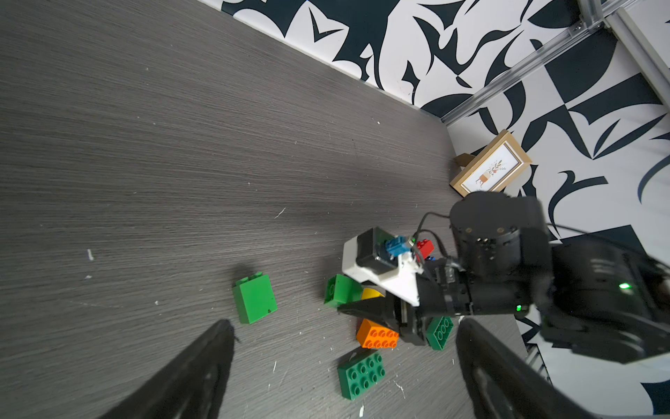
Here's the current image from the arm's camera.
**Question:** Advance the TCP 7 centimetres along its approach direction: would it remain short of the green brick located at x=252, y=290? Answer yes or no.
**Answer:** Yes

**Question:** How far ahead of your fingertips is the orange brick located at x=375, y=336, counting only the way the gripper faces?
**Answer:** 0.148 metres or so.

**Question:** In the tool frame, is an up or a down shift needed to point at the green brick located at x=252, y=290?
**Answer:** Shift down.

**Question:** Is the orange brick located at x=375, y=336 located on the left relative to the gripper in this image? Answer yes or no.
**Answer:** No

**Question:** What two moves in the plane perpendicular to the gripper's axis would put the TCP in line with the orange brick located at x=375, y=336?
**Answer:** Shift 0.048 metres right and 0.215 metres down.

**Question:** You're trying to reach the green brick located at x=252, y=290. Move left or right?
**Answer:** I'd say left.

